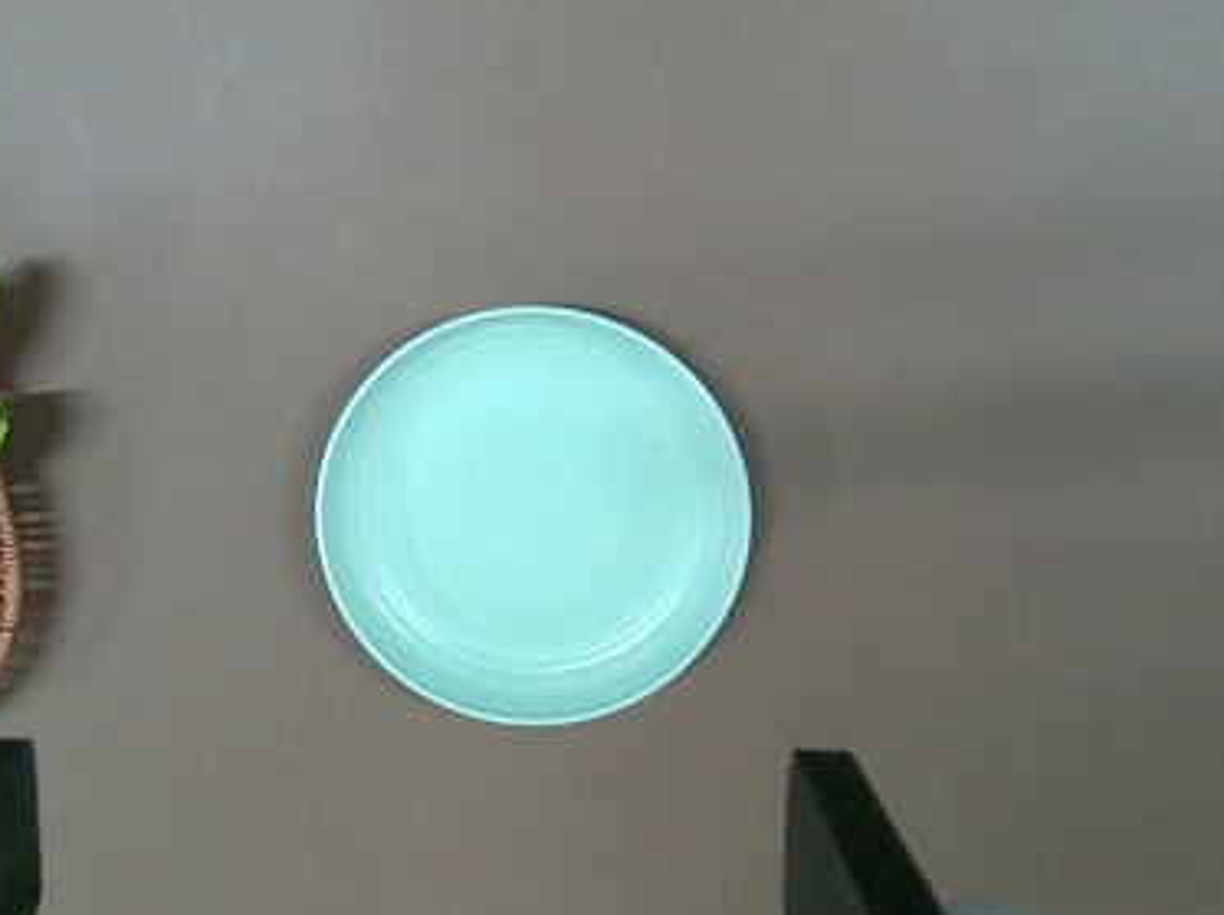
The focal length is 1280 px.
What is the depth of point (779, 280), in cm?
58.4
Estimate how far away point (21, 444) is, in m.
0.61
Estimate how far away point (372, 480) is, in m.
0.60
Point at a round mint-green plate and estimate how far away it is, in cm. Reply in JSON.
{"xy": [533, 477], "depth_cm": 60.0}
